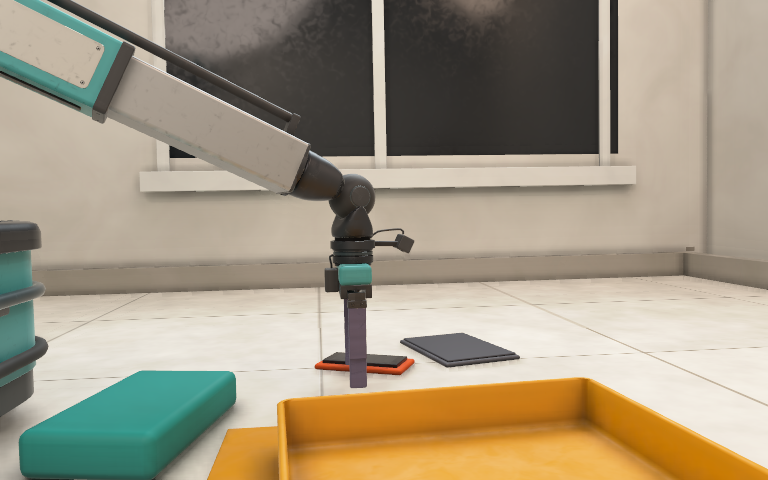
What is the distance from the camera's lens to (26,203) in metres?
2.16

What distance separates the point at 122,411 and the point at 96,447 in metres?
0.07

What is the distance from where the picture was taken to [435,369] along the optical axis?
3.443ft

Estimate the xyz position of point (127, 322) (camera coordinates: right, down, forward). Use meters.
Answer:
(-0.663, 0.213, 1.575)

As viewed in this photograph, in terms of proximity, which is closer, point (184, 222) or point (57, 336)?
point (57, 336)

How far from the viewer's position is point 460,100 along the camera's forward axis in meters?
2.31

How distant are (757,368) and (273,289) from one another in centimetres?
156.7

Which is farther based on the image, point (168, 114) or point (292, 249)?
point (292, 249)

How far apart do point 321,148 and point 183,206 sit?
0.55 meters

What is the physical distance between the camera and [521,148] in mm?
2349

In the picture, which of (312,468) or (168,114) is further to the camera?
(168,114)

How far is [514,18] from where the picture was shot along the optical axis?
2324 millimetres

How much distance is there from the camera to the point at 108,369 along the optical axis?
3.587 feet

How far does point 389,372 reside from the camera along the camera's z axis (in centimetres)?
101.7

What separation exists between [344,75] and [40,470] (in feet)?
6.08

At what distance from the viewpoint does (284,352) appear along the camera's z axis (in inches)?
47.25

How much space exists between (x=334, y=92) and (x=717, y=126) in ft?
4.87

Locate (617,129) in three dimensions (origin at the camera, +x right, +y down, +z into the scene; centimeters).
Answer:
(91.4, -43.3, 238.8)

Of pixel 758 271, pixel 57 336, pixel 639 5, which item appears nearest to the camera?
pixel 57 336

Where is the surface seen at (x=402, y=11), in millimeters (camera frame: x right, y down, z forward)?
(69, -853, 2277)

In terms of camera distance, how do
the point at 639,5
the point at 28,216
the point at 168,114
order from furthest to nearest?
1. the point at 639,5
2. the point at 28,216
3. the point at 168,114

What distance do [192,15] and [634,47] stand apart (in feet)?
5.51

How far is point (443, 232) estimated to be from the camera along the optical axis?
91.75 inches
